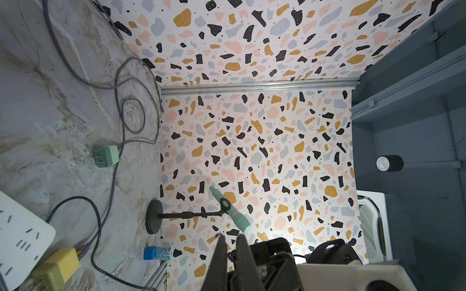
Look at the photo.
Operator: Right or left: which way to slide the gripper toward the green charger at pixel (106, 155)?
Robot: left
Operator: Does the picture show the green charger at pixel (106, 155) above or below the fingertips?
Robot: In the picture, the green charger at pixel (106, 155) is above the fingertips.
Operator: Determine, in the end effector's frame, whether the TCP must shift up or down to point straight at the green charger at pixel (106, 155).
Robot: Move down.
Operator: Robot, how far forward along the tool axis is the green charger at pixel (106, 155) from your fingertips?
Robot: 0.252 meters more.
